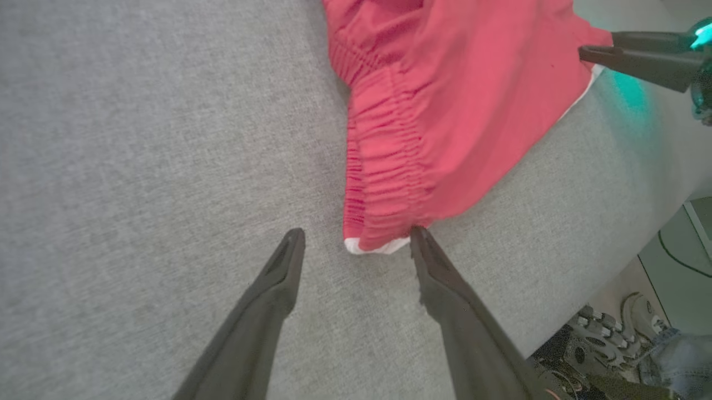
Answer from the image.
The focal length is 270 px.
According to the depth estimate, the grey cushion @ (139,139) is 108 mm from the camera.
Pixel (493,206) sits 163 mm from the camera.
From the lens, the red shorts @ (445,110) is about 107 mm away.
